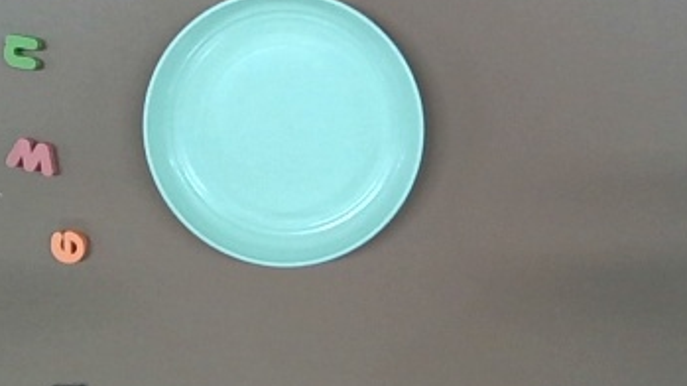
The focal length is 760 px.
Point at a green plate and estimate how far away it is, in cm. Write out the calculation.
Location: (284, 128)
Edge pixels: (142, 128), (424, 128)
Apparent size = 424 − 142 = 282 px
Actual size ≈ 19.9 cm
Depth = focal length × actual size / apparent size = 760 × 19.9 / 282 = 53.6 cm
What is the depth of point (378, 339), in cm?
58.8
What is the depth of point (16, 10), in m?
0.553
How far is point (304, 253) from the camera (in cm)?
56.0
